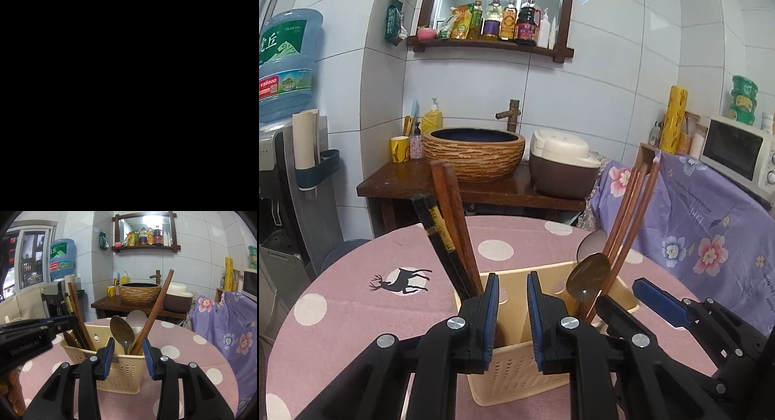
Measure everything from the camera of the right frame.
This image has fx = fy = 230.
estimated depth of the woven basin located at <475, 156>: 27.0 inches
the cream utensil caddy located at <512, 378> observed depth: 6.3 inches
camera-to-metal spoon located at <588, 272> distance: 6.4 inches
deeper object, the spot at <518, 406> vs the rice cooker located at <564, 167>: The rice cooker located at <564, 167>
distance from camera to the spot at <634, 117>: 42.6 inches
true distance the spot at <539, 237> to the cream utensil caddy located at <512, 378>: 14.7 inches
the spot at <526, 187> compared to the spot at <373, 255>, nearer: The spot at <373, 255>
